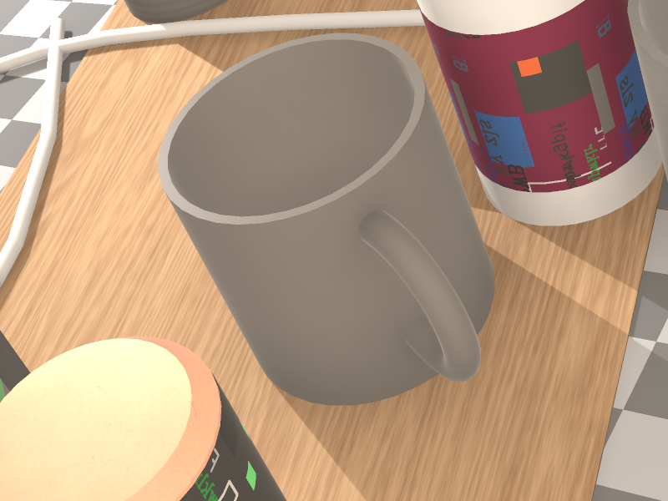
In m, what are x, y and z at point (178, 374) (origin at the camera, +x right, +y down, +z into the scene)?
(-0.030, 0.024, 0.286)

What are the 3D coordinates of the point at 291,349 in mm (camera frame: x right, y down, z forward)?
(-12, 29, 437)

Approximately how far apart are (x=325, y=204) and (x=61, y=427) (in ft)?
0.42

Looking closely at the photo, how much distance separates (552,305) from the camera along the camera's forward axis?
1.480ft

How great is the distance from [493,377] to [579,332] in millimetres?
29

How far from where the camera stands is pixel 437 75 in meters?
0.55

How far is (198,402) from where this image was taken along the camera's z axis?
28.0cm

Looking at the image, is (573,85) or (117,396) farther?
(573,85)

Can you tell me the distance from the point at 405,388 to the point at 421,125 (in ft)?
0.27

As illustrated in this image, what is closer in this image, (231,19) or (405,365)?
(405,365)

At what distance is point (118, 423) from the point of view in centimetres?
28.2

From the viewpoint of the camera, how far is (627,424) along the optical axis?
1.353ft

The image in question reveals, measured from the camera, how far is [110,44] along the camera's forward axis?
2.096ft

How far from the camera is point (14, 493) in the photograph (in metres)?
0.28

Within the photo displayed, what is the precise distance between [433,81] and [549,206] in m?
0.10

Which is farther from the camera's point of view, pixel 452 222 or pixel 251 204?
pixel 251 204

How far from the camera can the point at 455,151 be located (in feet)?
1.69
